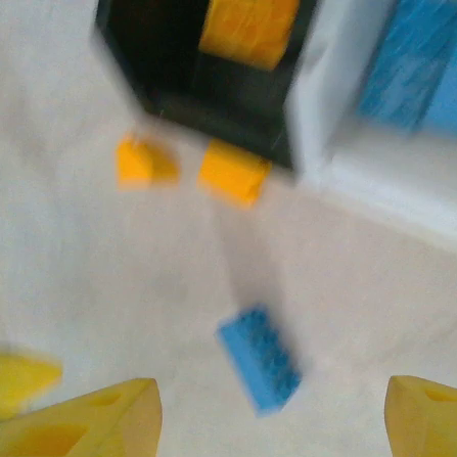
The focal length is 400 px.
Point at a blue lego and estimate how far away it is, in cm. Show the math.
Pixel: (260, 358)
Edges: (238, 314), (284, 404)
Apparent size = √((284 − 238)² + (404 − 314)²) = 101 px
True size ≈ 6.3 cm
Depth = focal length × true size ÷ apparent size = 400 × 6.3 ÷ 101 = 25.0 cm
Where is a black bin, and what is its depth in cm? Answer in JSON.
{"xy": [147, 61], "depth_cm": 23.9}
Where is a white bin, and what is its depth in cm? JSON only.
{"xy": [423, 195], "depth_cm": 18.2}
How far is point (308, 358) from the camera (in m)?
0.270
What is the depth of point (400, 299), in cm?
23.5
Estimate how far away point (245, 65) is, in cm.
25.2
